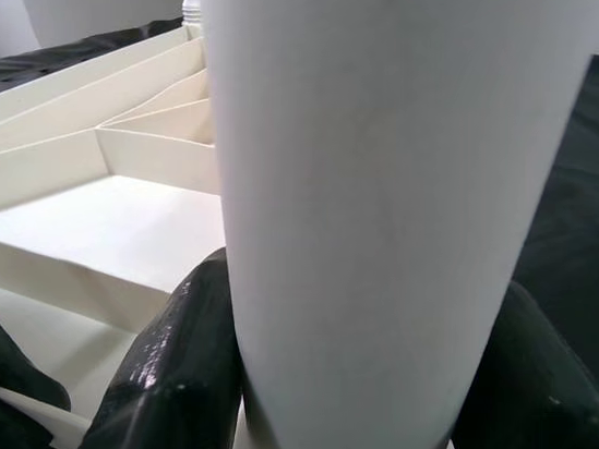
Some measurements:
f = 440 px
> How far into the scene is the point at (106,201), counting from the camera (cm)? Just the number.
31.1
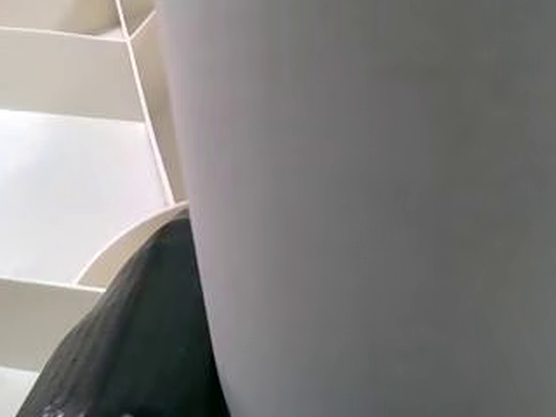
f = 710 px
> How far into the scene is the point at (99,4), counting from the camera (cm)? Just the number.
32.4
